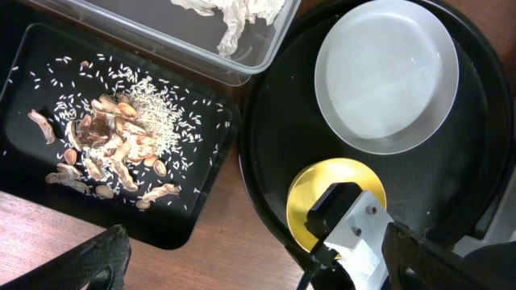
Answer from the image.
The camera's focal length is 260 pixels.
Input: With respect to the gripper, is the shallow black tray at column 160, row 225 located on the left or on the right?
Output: Left
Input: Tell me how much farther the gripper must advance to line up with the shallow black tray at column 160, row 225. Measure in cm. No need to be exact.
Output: 18 cm
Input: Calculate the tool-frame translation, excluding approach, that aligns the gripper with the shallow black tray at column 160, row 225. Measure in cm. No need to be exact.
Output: Left 12 cm; down 16 cm
